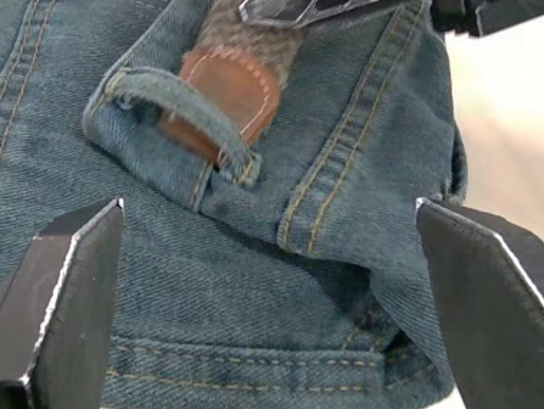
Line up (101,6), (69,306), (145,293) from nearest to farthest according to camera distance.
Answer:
(69,306), (145,293), (101,6)

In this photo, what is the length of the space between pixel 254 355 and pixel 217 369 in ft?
0.035

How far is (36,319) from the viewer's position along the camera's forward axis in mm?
62

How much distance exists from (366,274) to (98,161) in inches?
3.38

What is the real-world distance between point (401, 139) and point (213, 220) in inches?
2.90

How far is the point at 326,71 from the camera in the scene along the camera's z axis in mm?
207

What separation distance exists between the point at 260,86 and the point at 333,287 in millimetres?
65

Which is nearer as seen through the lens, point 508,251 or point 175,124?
point 508,251

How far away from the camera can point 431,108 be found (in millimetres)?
216

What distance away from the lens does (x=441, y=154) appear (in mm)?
202

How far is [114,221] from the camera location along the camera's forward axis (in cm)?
8.9

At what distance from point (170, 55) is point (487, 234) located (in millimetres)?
138

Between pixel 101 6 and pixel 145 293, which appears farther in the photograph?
pixel 101 6

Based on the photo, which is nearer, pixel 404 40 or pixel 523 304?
pixel 523 304

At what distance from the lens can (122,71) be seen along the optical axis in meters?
0.172

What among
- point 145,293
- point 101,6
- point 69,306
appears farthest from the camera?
point 101,6

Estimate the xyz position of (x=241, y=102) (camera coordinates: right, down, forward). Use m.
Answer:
(-0.010, -0.032, 0.176)

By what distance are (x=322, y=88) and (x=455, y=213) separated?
0.392 feet

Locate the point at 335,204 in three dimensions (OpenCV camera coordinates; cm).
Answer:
(1.8, 0.0, 17.1)

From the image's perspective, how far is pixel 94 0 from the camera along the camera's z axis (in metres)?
0.203

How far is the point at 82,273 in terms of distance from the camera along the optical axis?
0.234ft

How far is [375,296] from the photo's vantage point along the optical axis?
0.165 meters

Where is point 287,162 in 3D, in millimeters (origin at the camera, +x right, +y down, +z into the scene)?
(4, -13, 178)
